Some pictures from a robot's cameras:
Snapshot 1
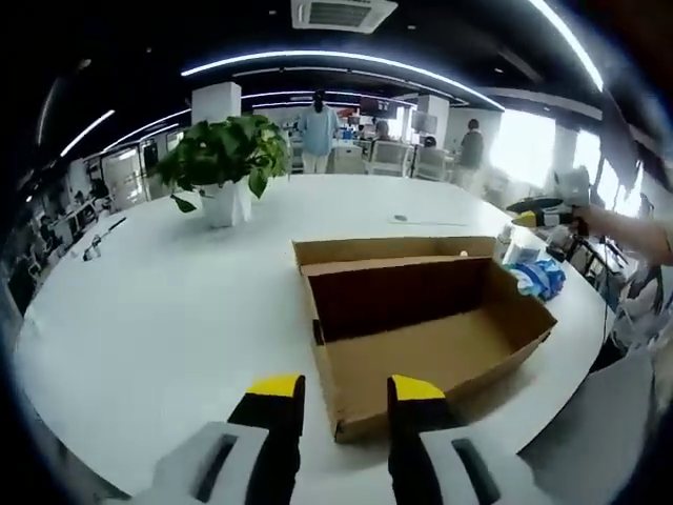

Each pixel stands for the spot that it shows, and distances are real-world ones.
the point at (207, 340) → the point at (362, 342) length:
211 mm
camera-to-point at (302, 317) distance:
304 mm
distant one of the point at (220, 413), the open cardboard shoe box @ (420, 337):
the open cardboard shoe box @ (420, 337)
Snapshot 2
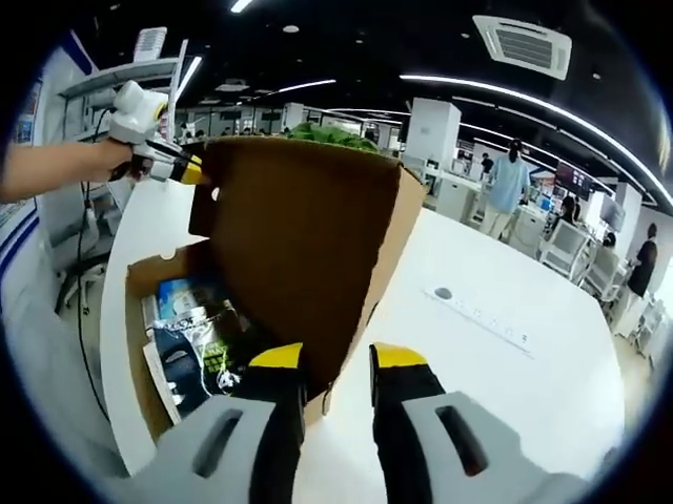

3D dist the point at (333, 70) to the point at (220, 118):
3451 mm
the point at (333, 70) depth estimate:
3770 mm
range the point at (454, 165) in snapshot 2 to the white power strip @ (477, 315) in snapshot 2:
5549 mm
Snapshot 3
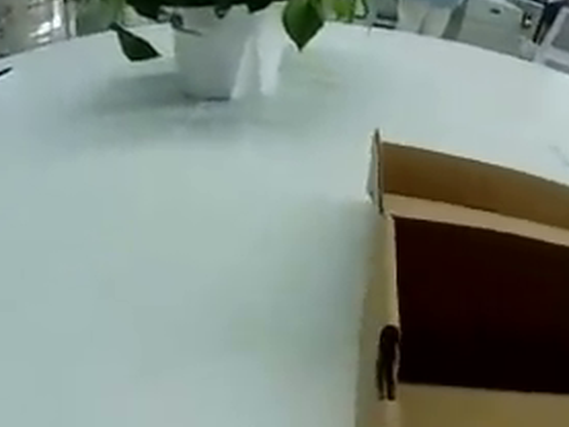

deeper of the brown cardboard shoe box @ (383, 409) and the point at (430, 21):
the point at (430, 21)
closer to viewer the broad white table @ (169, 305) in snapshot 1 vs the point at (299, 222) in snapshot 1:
the broad white table @ (169, 305) in snapshot 1
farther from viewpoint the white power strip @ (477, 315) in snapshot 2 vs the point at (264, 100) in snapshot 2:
the point at (264, 100) in snapshot 2
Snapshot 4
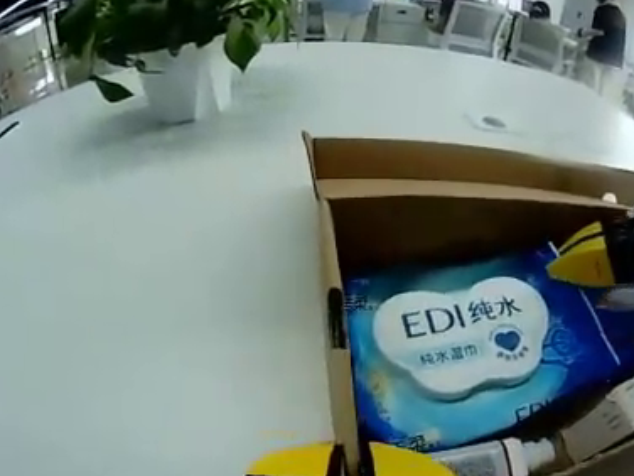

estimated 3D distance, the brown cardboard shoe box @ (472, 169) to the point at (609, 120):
697 mm
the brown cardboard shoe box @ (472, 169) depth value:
337 mm
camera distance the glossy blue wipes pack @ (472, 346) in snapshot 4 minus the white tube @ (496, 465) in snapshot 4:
46 mm
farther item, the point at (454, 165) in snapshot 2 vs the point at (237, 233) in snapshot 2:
the point at (454, 165) in snapshot 2
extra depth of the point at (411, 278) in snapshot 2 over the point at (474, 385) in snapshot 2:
234 mm
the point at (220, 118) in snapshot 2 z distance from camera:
4880 mm
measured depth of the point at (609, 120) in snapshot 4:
645 mm
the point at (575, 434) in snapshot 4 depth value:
143 mm
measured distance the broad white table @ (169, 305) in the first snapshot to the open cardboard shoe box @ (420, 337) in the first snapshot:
406 mm
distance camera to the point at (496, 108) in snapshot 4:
564 mm
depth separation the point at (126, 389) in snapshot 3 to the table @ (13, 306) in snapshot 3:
55 mm
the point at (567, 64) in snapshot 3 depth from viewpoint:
2098 mm
